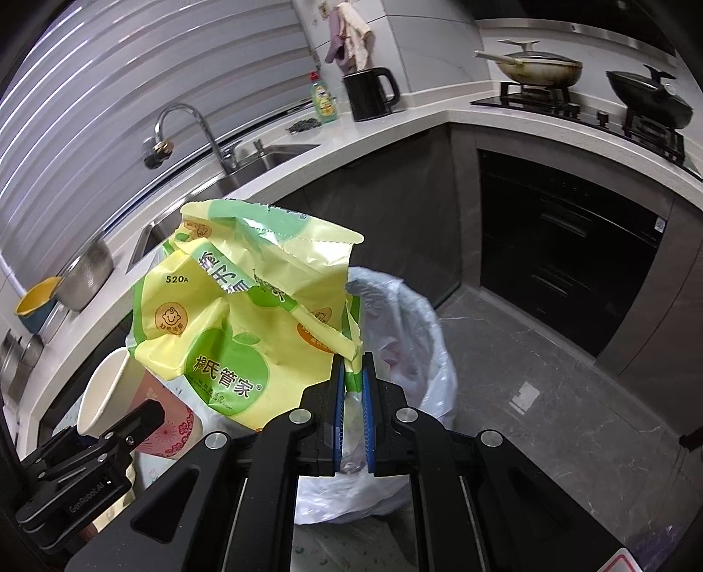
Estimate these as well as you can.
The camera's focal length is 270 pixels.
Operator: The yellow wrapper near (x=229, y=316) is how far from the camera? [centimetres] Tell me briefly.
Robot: Roughly 13.7 cm.
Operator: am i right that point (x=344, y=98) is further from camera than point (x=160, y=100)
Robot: yes
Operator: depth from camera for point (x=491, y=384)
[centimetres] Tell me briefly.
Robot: Roughly 85.9 cm.
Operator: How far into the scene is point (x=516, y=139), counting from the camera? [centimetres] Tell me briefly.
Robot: 52.7 cm.
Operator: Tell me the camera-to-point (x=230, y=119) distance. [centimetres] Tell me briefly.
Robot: Around 82.3 cm.
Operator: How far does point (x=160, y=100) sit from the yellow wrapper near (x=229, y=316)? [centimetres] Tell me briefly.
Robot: 108.4 cm or so.
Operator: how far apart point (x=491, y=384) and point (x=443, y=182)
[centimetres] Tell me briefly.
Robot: About 71.4 cm, straight-line.
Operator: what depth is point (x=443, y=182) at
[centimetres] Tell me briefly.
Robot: The camera is 77.9 cm from point (x=443, y=182).
